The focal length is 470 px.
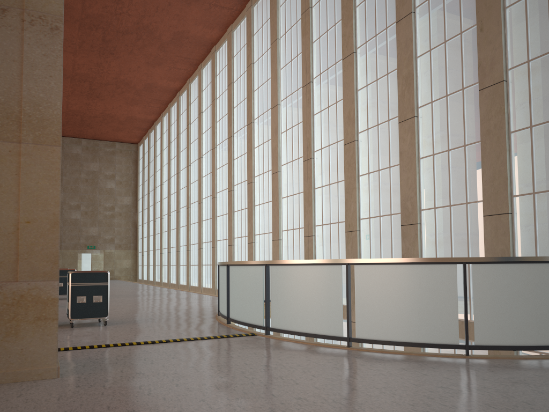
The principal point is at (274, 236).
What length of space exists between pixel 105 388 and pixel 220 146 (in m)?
27.6

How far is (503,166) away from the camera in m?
12.4

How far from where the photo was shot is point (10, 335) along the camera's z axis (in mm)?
6901

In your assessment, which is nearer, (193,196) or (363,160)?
(363,160)

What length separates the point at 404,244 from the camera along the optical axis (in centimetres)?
1578

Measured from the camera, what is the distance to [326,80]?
20.6 metres

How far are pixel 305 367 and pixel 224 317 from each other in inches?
246

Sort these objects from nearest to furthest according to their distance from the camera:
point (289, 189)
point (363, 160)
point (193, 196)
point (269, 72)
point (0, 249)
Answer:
point (0, 249) → point (363, 160) → point (289, 189) → point (269, 72) → point (193, 196)

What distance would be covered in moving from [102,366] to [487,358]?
6.61 meters

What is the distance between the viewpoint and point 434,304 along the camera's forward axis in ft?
28.4

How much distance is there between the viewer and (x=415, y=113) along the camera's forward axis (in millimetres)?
15449

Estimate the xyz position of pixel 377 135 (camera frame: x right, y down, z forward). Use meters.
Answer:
(3.77, -3.71, 17.40)

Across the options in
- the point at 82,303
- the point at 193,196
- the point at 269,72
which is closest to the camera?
the point at 82,303

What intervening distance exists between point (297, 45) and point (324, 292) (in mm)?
16790

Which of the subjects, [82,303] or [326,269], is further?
[82,303]

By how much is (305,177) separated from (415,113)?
723cm

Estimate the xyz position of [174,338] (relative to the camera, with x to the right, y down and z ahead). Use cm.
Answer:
(-229, 232, 1086)

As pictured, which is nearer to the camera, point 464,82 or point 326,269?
point 326,269

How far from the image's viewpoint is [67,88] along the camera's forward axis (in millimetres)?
41726

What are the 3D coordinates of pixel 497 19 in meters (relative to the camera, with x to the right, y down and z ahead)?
(5.96, -5.81, 12.69)

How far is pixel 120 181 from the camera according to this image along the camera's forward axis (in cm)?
5998

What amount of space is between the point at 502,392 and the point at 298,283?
196 inches

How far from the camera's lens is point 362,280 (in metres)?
9.32
